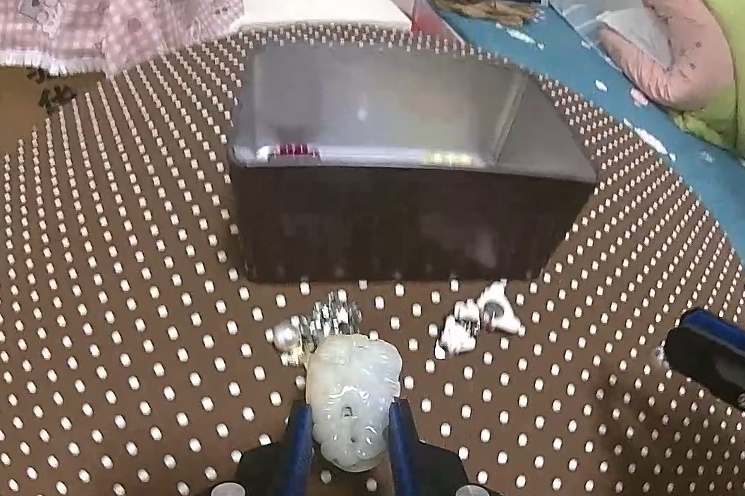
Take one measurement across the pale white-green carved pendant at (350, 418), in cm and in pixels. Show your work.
Actual size: about 4.5 cm
Opposite edges: (348, 472), (355, 333)
Size in pixels = sqrt((355 - 348)^2 + (472 - 333)^2) = 139 px
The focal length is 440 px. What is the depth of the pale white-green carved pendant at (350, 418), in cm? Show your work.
Distance = focal length * actual size / size in pixels = 440 * 4.5 / 139 = 14.2 cm
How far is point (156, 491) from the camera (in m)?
0.139
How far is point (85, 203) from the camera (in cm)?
20.9
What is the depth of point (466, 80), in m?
0.207
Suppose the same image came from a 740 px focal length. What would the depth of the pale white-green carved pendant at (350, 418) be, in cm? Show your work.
Distance = focal length * actual size / size in pixels = 740 * 4.5 / 139 = 24.0 cm
